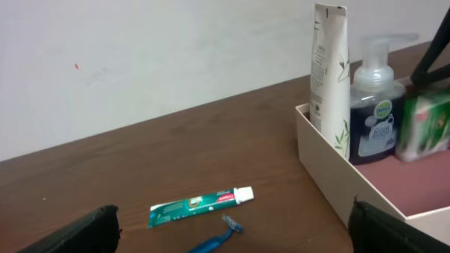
(1) Which gripper side, left or right, should face the dark pump bottle seen at (377,94) for a sideways push, as the camera sees it?
Solution: Right
(2) Camera's view: is rightward or leftward the way to push the white tube seen at (330,54) so it ends up touching the green toothpaste tube seen at (166,212)?
Solution: Leftward
(3) Which direction, right or left, in the image should the green toothpaste tube seen at (166,212) be carried to place it onto the dark pump bottle seen at (377,94)?
Solution: Right
(4) To tow the white tube seen at (330,54) toward the nearer side edge of the picture, do you pull it right?
Solution: Yes
